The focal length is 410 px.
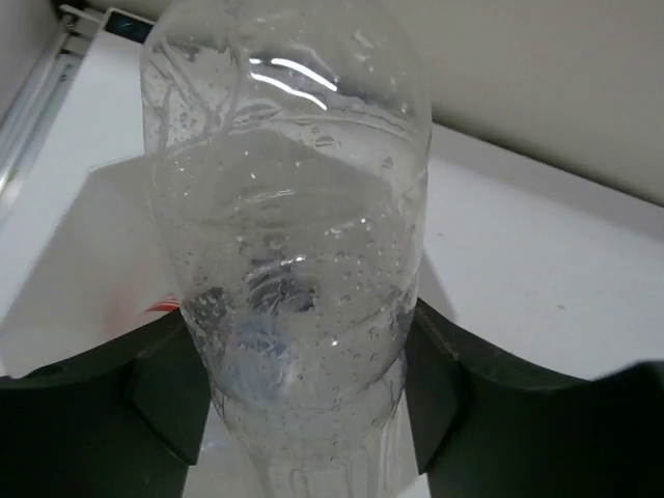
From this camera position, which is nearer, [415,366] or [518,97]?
[415,366]

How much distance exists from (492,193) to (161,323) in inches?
22.67

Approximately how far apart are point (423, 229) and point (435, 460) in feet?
1.566

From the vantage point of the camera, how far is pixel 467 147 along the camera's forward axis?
60.3 centimetres

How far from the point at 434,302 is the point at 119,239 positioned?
0.404 m

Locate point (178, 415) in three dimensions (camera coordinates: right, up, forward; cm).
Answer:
(-3.7, -4.2, 10.4)

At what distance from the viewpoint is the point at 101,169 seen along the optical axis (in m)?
0.197

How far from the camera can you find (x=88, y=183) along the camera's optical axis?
196 mm

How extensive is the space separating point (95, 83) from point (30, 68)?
94 mm

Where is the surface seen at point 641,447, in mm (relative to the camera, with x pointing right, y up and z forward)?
(30, -18, 38)

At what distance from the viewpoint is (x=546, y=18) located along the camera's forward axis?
0.402 metres

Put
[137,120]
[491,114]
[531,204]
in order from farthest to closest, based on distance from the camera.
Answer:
[531,204]
[491,114]
[137,120]

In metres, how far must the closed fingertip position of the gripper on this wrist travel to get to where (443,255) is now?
0.438

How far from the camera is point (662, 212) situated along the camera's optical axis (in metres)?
0.662

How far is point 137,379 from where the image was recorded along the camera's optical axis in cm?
8.1

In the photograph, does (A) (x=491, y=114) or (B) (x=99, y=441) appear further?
(A) (x=491, y=114)

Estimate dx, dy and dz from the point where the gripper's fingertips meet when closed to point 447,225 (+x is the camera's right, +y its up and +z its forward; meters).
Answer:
(0.177, 0.055, 0.416)

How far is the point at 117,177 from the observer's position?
207 mm

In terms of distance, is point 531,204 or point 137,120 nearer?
point 137,120

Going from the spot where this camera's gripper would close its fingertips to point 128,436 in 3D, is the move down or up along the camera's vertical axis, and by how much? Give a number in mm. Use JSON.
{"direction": "down", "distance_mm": 19}

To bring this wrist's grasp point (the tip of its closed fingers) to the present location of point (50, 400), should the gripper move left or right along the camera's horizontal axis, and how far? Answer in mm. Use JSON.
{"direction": "left", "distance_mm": 33}

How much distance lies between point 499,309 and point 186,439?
0.524 metres

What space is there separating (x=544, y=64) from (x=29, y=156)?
23.73 inches

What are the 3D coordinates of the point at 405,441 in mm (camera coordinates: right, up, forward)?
(95, -222, 478)

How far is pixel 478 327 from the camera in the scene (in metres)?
0.538

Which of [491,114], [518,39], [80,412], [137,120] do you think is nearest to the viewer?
[80,412]

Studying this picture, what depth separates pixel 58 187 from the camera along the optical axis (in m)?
0.463
